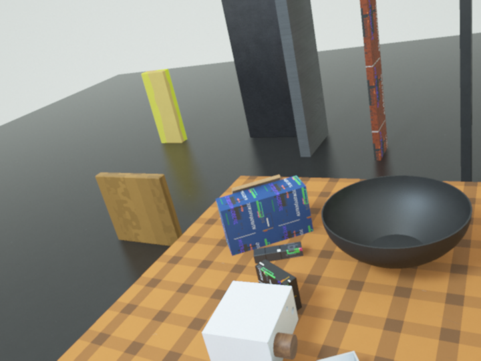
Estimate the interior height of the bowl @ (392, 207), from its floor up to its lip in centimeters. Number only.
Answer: 6.4
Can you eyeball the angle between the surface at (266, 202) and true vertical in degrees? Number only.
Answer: 1
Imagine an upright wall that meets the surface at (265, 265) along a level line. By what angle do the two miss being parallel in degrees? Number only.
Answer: 90
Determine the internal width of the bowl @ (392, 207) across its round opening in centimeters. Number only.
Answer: 17.5
